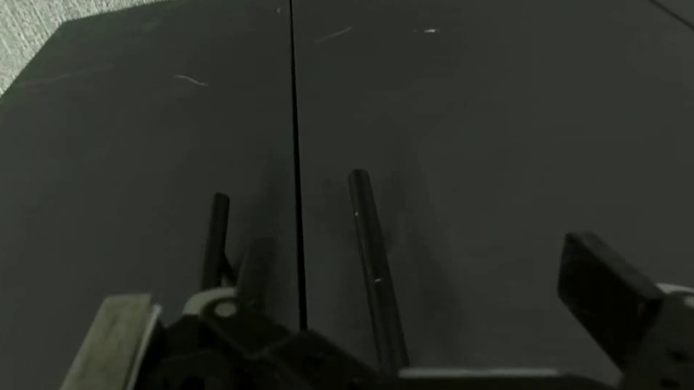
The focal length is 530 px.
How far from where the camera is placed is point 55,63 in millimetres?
600

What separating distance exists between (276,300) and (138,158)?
20.6 cm

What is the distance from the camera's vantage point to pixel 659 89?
1.182 feet

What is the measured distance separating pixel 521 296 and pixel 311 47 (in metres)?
0.357

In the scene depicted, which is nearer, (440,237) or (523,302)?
(523,302)

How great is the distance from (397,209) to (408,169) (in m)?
0.039

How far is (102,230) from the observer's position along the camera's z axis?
1.148ft

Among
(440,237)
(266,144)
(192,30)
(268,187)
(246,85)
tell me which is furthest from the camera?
(192,30)

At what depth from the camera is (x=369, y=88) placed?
17.31 inches

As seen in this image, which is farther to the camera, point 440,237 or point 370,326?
point 440,237

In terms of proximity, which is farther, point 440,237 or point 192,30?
point 192,30

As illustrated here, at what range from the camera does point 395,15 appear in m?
0.553

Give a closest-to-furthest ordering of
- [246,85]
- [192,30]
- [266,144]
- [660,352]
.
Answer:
[660,352] → [266,144] → [246,85] → [192,30]

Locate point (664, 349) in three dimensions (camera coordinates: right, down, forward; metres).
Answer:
(0.056, 0.027, 0.095)

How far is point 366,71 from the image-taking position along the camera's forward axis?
1.523 ft

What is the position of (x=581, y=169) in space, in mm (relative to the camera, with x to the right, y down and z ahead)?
(136, -15, 314)

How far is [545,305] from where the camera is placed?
9.72 inches

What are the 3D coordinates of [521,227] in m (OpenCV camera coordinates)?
(0.094, 0.017, 0.288)

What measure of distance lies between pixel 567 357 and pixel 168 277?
213mm

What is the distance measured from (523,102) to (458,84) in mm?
57

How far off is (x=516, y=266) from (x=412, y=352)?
71mm

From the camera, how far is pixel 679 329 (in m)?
0.105

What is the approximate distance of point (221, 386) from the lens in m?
0.114
